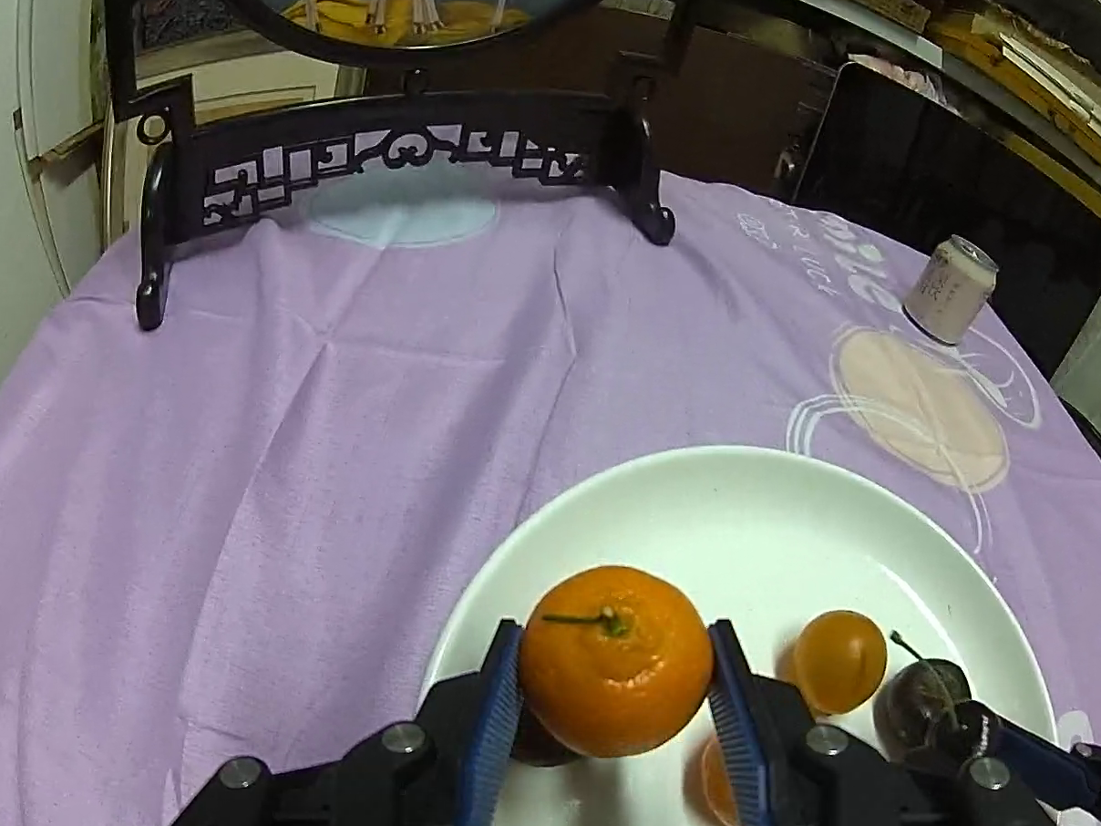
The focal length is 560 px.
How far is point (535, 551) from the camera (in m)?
0.179
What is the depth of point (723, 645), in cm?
11.0
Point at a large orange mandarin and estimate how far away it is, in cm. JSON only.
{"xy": [614, 658], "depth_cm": 9.7}
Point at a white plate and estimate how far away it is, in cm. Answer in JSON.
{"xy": [795, 495], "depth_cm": 23.0}
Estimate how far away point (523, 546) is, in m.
0.176
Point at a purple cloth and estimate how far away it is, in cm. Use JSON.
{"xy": [202, 458], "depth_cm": 20.0}
